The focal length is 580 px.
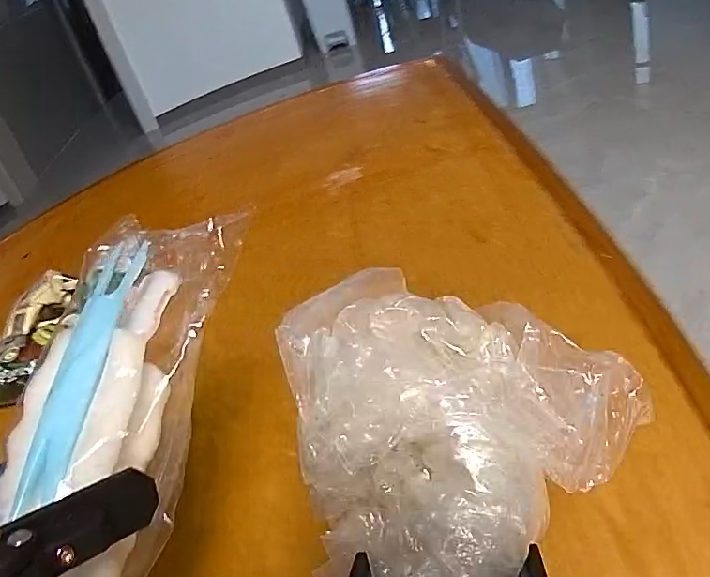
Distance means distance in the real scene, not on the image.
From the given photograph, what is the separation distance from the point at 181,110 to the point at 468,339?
2.82m

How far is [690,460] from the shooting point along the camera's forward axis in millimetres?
197

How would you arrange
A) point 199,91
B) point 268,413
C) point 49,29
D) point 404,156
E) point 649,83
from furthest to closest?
point 49,29 → point 199,91 → point 649,83 → point 404,156 → point 268,413

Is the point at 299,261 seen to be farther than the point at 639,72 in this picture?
No

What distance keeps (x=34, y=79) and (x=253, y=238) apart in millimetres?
3416

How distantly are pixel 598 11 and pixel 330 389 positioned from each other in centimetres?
291.2

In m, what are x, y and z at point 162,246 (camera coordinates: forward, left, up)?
(0.213, 0.073, 0.019)

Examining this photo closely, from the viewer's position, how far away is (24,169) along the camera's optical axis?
273.6 centimetres

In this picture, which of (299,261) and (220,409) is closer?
(220,409)

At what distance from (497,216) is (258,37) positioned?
2470 mm

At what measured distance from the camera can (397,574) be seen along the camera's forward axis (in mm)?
99

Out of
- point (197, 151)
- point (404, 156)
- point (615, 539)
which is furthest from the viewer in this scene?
point (197, 151)

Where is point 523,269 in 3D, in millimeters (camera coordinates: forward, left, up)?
(318, -94, 12)

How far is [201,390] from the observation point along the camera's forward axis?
0.32 meters

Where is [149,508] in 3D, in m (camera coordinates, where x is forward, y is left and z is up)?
(0.157, 0.064, -0.062)

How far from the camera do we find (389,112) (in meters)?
0.57

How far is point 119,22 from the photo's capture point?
2.24m

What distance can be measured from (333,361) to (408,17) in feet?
10.84

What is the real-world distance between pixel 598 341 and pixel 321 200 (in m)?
0.26

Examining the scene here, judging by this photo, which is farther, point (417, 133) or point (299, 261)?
point (417, 133)

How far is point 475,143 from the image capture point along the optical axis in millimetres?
460

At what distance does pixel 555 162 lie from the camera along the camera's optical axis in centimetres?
127.9

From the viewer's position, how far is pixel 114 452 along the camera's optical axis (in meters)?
0.17
